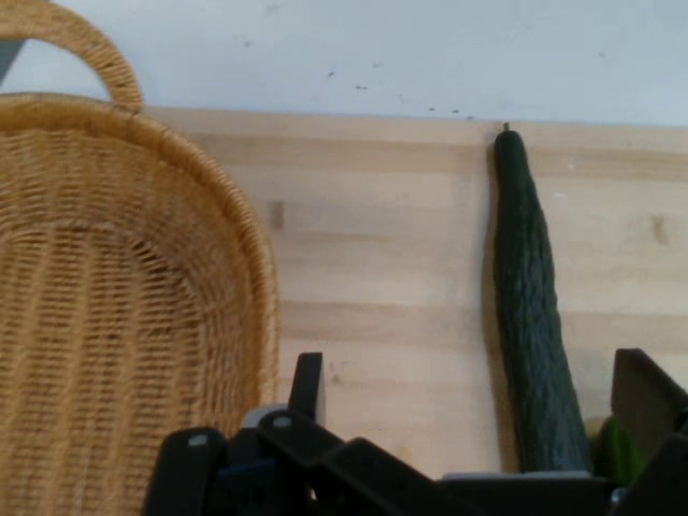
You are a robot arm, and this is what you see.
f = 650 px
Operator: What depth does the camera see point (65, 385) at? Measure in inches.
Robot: 14.5 in.
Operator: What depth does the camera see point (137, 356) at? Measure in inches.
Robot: 14.8 in.
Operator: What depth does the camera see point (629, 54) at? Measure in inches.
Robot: 19.4 in.
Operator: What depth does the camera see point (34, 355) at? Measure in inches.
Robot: 14.8 in.
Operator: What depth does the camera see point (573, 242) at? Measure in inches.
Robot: 16.7 in.
